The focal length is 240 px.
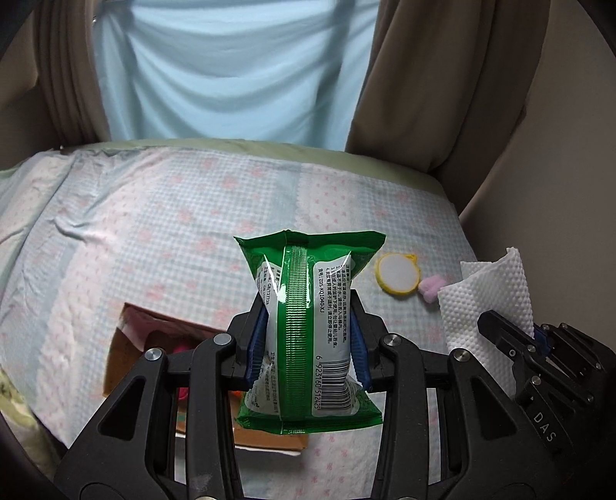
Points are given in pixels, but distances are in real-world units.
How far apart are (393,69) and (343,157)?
0.351 meters

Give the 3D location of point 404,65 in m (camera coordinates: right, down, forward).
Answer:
(0.287, -0.508, 0.536)

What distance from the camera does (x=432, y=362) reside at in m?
0.070

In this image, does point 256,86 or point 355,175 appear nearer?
point 355,175

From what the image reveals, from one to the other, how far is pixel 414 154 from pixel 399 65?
0.334 meters

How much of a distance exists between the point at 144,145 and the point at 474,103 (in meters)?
1.198

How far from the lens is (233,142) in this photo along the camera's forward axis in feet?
2.485

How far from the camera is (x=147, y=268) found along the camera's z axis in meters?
0.442

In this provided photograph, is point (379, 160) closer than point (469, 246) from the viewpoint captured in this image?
No

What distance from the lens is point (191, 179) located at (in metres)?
0.623

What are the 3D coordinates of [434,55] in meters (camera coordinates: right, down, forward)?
(0.368, -0.526, 0.473)

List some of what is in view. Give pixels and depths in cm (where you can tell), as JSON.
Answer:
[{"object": "cardboard box", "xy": [115, 357]}, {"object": "green wipes pack", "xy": [308, 330], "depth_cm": 9.3}]

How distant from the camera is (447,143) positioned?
690 millimetres

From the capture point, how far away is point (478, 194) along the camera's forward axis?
2.538 ft

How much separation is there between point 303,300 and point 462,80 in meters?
0.800

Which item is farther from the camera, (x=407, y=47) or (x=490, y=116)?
(x=490, y=116)

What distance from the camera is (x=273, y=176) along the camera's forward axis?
665mm

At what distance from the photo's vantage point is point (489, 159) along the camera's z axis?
667mm
